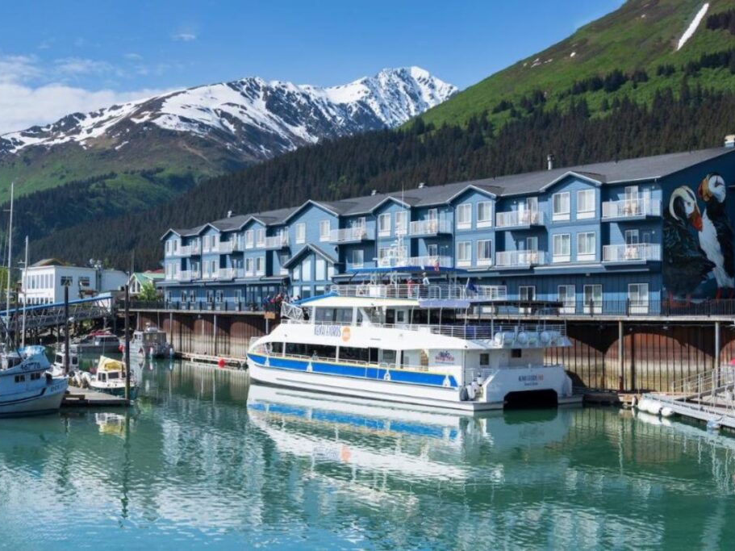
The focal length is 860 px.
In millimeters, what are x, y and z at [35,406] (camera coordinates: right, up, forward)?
(-17638, -6979, 45215)

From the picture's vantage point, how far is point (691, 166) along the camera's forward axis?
56.2 meters

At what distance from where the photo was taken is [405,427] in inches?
1691

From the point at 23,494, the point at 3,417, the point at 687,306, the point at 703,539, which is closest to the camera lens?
the point at 703,539

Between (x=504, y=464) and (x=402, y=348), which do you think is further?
(x=402, y=348)

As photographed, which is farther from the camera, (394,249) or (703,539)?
(394,249)

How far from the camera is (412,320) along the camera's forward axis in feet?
165

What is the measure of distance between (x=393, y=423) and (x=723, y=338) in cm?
1789

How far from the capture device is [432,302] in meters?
48.9

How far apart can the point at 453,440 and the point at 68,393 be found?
23256 millimetres

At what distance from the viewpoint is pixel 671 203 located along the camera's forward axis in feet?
182

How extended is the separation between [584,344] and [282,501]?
90.0 ft

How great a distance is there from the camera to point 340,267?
3052 inches

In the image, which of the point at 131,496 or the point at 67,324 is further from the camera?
the point at 67,324

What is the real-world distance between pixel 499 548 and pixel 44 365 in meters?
29.4

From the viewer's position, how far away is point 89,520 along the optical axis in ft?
88.6

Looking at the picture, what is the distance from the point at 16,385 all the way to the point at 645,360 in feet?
112

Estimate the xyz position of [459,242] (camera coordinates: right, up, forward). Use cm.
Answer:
(714, 257, 6685)

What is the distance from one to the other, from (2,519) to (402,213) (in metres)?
48.8

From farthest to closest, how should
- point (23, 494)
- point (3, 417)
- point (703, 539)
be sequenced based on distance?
1. point (3, 417)
2. point (23, 494)
3. point (703, 539)

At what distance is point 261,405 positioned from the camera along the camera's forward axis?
169 feet

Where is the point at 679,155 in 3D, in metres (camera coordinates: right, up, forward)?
(22.44, 8.64, 62.19)

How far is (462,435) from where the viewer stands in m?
41.0
